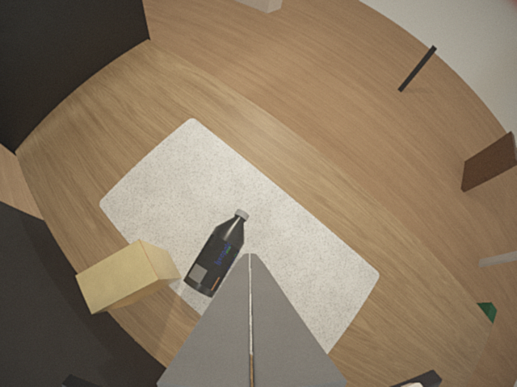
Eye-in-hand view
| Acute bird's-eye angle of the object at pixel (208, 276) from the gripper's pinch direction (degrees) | 60 |
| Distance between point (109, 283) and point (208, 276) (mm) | 182 |
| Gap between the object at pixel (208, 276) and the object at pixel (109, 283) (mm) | 9 |
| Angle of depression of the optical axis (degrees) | 69 |
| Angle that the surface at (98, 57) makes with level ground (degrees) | 90 |
